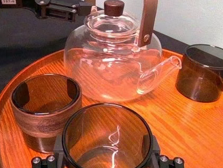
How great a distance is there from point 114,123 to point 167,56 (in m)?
0.245

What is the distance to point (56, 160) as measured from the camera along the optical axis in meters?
0.153

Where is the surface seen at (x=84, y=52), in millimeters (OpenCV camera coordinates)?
(-34, -40, 264)

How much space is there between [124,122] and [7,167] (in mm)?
126

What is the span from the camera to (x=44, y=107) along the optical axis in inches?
10.07

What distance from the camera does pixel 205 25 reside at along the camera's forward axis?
1.455 ft

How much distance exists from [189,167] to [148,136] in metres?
0.084

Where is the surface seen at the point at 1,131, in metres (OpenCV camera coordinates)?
(-0.129, 0.055, 0.237)

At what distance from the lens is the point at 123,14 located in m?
0.280

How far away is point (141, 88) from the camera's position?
27.1 cm

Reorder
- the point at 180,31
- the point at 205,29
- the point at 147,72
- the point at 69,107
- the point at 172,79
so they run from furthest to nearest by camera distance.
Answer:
the point at 180,31 → the point at 205,29 → the point at 172,79 → the point at 147,72 → the point at 69,107

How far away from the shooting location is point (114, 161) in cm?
19.6

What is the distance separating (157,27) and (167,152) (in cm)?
38.1

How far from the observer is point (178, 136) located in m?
0.254

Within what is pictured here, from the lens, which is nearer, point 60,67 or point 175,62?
point 175,62

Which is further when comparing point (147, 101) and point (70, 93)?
point (147, 101)

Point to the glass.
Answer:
[107,136]

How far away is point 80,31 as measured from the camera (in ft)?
0.930
